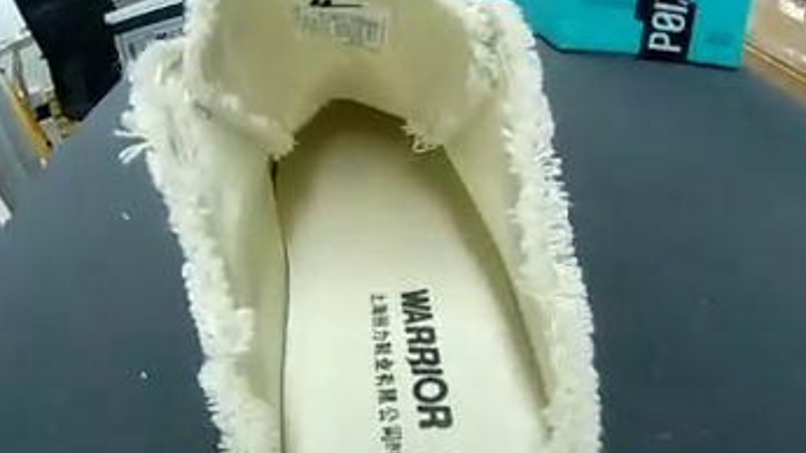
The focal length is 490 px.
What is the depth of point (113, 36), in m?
1.102
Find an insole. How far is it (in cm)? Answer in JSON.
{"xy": [412, 426], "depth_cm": 10.8}
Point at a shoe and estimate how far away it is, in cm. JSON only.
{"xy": [339, 129], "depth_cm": 16.2}
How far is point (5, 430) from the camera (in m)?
0.140
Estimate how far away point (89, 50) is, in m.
1.489
